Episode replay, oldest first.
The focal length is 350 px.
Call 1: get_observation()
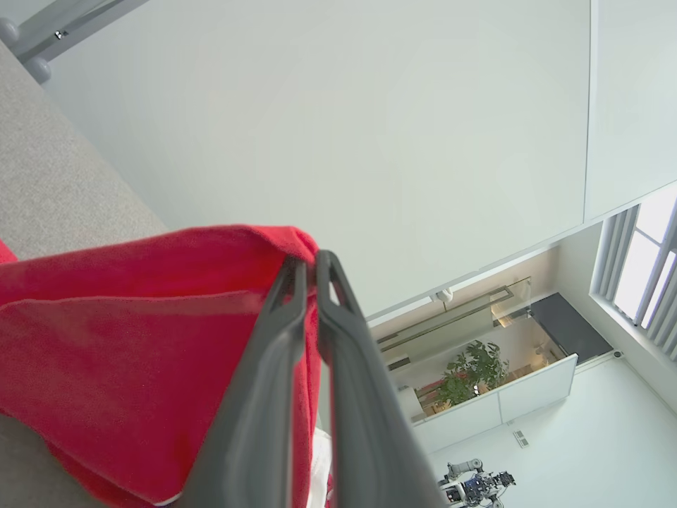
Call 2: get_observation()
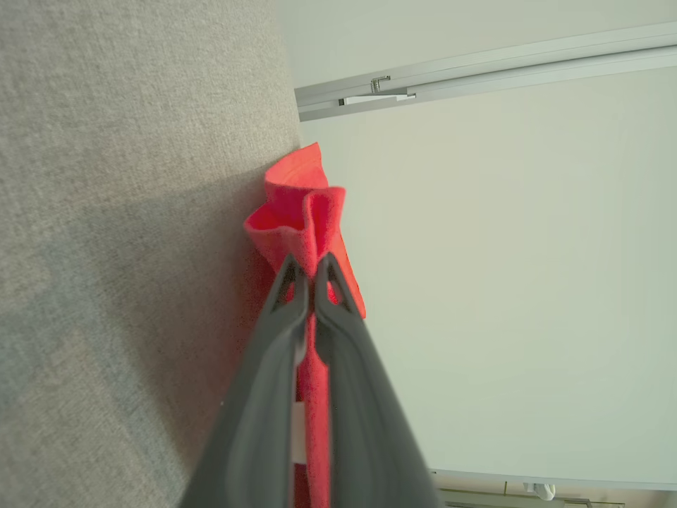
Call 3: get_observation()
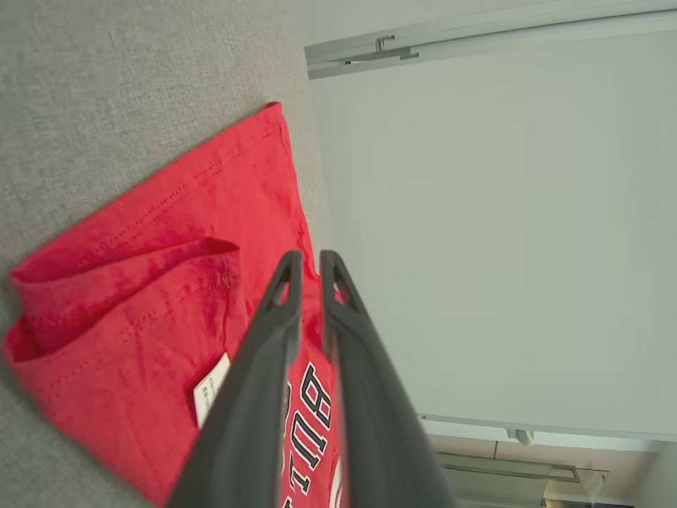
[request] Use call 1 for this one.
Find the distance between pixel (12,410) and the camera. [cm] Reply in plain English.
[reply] Pixel (12,410) appears at a camera distance of 15.5 centimetres.
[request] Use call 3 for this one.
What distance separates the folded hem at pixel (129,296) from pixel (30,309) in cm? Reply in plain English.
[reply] The vector from the folded hem at pixel (129,296) to pixel (30,309) has a length of 3.3 centimetres.
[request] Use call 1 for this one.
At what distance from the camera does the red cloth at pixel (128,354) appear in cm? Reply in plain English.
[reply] Seen from the camera, the red cloth at pixel (128,354) lies at a depth of 13.9 centimetres.
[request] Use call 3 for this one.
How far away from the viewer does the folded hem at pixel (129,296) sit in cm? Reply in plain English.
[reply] The distance from the camera to the folded hem at pixel (129,296) is 12.5 centimetres.
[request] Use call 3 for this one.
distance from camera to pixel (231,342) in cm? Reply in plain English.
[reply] From where the picture was taken, pixel (231,342) is about 17.7 centimetres away.
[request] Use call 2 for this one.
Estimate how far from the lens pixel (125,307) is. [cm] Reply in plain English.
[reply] From where the picture was taken, pixel (125,307) is about 11.4 centimetres away.
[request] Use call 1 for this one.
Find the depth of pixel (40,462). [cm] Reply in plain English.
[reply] The camera is separated from pixel (40,462) by 16.8 centimetres.
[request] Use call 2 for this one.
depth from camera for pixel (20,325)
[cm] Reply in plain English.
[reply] The range from the camera to pixel (20,325) is 8.2 centimetres.
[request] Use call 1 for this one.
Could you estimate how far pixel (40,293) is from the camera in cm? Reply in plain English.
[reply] Pixel (40,293) lies at roughly 14.9 centimetres from the camera.
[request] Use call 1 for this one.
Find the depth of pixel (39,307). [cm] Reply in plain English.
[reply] The depth of pixel (39,307) is 13.7 centimetres.
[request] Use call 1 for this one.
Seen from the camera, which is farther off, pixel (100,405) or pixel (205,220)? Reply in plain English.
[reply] Of pixel (100,405) and pixel (205,220), the one sitting further away is pixel (205,220).
